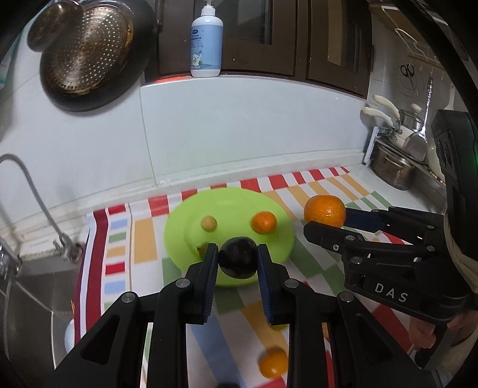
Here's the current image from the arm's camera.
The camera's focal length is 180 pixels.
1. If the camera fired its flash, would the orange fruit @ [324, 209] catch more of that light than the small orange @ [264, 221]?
yes
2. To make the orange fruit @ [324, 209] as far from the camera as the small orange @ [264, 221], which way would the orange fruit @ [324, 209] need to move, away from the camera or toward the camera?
away from the camera
